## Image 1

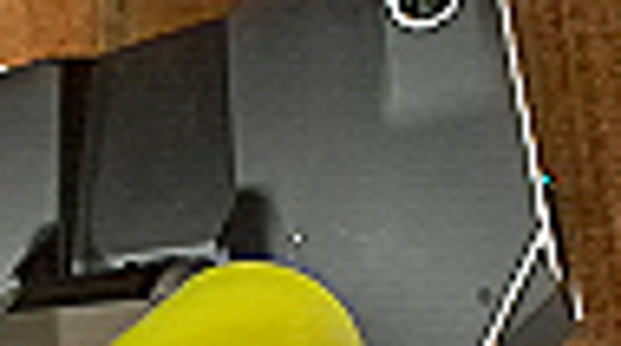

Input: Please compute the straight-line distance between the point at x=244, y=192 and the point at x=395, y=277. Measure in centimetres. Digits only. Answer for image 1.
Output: 14.0
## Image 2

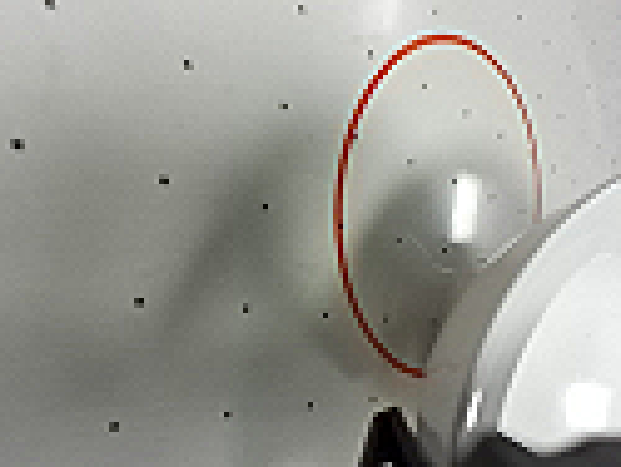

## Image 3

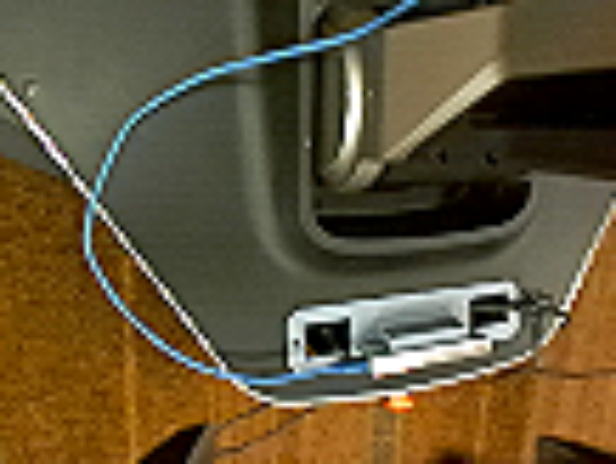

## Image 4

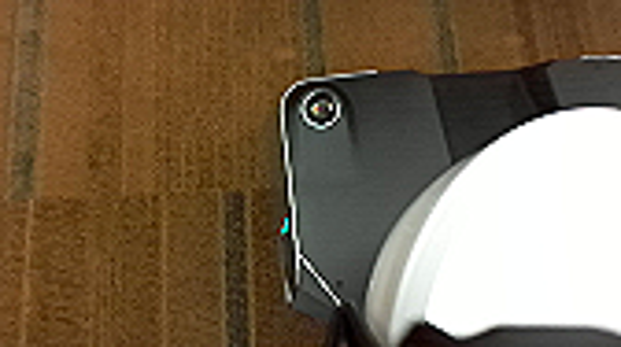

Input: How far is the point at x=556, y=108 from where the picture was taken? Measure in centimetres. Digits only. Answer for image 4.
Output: 51.7
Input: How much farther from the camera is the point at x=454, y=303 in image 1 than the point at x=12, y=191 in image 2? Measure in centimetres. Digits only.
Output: 30.7
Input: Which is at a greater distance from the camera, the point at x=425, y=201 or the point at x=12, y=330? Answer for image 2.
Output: point at x=425, y=201
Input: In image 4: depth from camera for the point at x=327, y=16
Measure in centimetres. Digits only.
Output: 80.3
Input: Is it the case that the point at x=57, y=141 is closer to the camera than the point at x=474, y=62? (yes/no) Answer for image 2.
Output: Yes
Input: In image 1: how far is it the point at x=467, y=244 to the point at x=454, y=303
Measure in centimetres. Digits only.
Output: 4.2
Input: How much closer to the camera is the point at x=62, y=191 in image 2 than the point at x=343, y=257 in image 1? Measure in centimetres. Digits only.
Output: 33.5
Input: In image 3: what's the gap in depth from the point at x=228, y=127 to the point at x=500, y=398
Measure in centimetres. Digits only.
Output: 64.8
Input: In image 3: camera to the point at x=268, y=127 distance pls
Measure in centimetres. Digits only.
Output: 36.2
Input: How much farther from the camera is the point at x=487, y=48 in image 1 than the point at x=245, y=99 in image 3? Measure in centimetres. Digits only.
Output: 8.4
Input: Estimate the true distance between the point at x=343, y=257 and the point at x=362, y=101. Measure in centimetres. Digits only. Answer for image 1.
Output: 12.3
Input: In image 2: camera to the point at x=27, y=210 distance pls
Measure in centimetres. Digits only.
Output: 10.3
